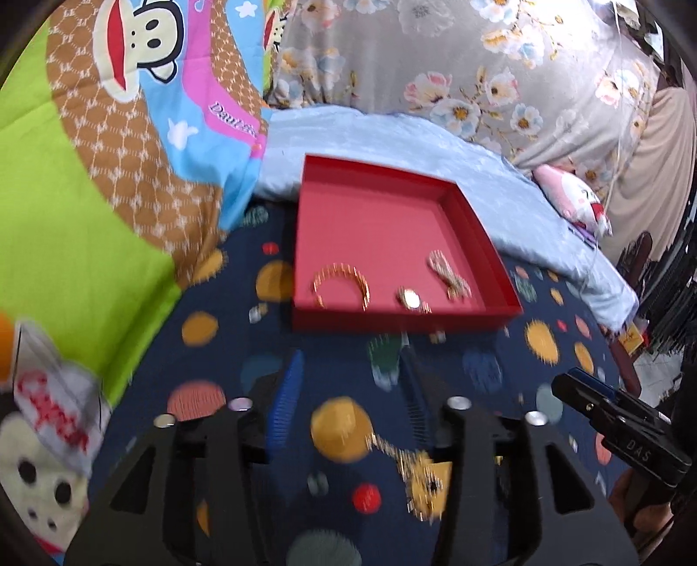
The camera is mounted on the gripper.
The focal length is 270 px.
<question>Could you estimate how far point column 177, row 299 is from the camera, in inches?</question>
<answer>8.8 in</answer>
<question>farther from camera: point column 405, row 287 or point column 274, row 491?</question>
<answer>Point column 405, row 287</answer>
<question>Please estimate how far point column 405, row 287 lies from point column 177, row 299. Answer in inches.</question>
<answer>9.5 in</answer>
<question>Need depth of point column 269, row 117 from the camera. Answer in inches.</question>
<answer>23.5 in</answer>
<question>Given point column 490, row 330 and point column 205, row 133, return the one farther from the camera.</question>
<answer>Point column 205, row 133</answer>
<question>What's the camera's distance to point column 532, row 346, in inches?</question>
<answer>10.9 in</answer>
